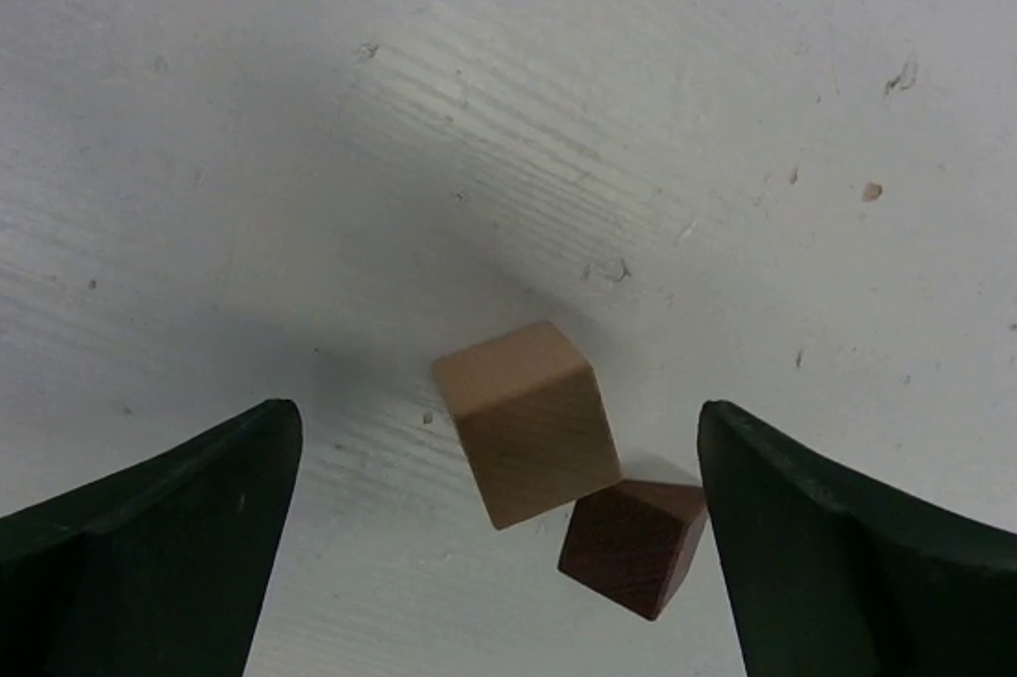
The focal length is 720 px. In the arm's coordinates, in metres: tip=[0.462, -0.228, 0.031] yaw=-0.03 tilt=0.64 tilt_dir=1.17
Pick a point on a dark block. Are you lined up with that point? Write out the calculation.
Dark block: at (631, 544)
Spot straight below the gripper: (490, 448)
Error right in the image ≈ 0.043 m
Error up in the image ≈ -0.042 m
Image right, in the arm's axes = (cos(yaw), sin(yaw)) = (cos(-0.03), sin(-0.03)) = (1.000, -0.030)
Image up, in the arm's axes = (-sin(yaw), cos(yaw)) = (0.030, 1.000)
Move = error right × image right + error up × image up = 0.043 × (1.000, -0.030) + (-0.042) × (0.030, 1.000) = (0.042, -0.043) m
New position = tip + move = (0.462, -0.228) + (0.042, -0.043) = (0.504, -0.271) m
Length of the move = √(0.042² + (-0.043)²) = 0.060 m
Lined up (within 0.02 m)? 0.060 ≥ 0.02, so no
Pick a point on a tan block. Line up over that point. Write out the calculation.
Tan block: at (524, 422)
Spot straight below the gripper: (490, 448)
Error right in the image ≈ 0.007 m
Error up in the image ≈ 0.005 m
Image right, in the arm's axes = (cos(yaw), sin(yaw)) = (cos(-0.03), sin(-0.03)) = (1.000, -0.030)
Image up, in the arm's axes = (-sin(yaw), cos(yaw)) = (0.030, 1.000)
Move = error right × image right + error up × image up = 0.007 × (1.000, -0.030) + 0.005 × (0.030, 1.000) = (0.007, 0.005) m
New position = tip + move = (0.462, -0.228) + (0.007, 0.005) = (0.469, -0.223) m
Length of the move = √(0.007² + 0.005²) = 0.009 m
Lined up to begin with (within 0.02 m)? 0.009 < 0.02, so yes
